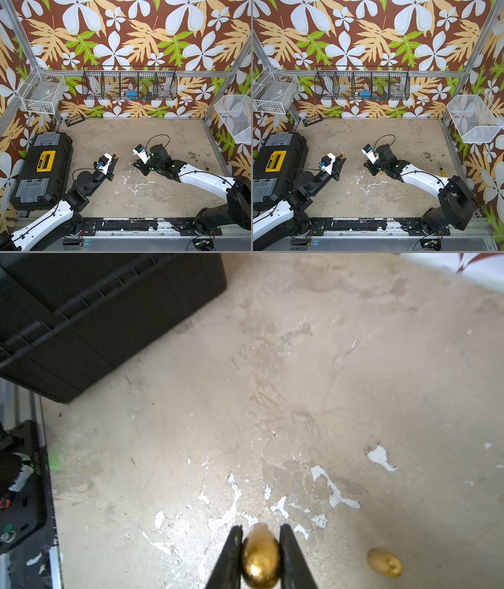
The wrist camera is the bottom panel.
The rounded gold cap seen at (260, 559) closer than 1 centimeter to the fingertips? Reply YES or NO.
NO

